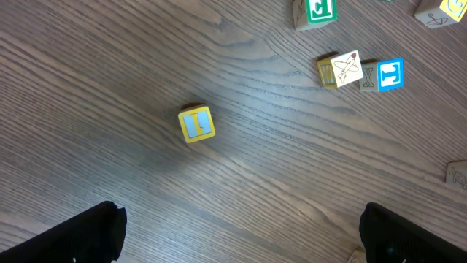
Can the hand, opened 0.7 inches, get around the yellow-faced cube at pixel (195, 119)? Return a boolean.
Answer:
False
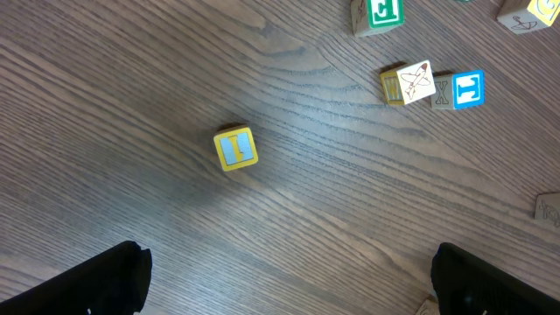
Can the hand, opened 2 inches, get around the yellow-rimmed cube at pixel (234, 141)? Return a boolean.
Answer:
True
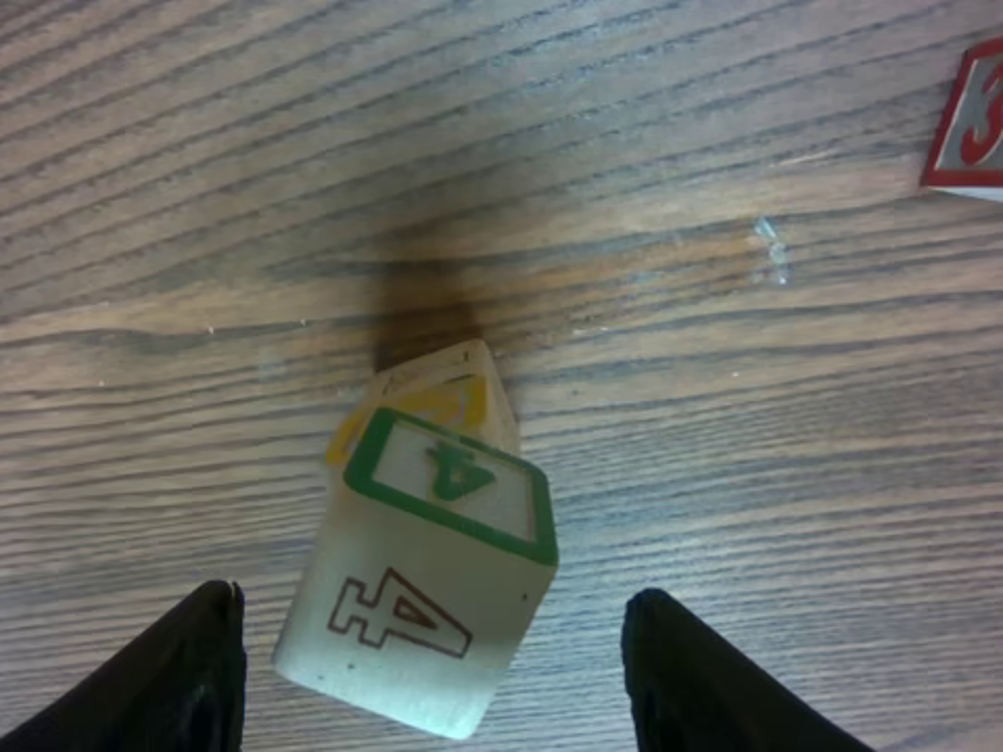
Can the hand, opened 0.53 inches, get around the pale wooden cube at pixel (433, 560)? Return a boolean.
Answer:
False
